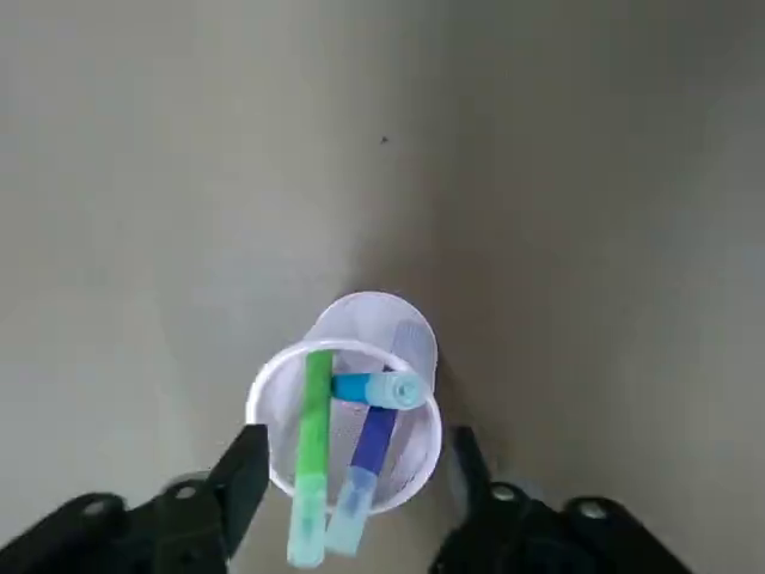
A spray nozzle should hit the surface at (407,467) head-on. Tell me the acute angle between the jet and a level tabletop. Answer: 14°
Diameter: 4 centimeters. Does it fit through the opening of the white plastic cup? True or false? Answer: true
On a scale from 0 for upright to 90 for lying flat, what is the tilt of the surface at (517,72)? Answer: 90°
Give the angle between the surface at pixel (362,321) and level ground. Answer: 86°
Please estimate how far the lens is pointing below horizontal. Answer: 74°
